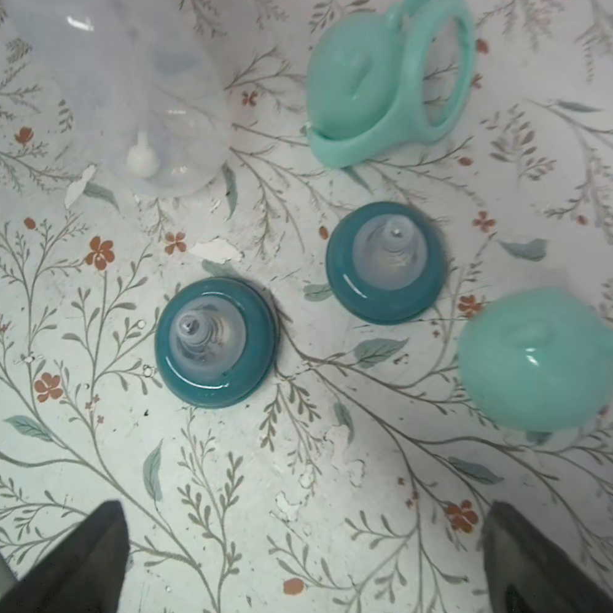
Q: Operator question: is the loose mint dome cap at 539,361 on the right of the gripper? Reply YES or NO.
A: YES
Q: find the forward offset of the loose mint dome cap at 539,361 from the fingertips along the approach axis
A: Approximately 3.6 inches
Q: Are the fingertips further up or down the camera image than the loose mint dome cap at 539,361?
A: Down
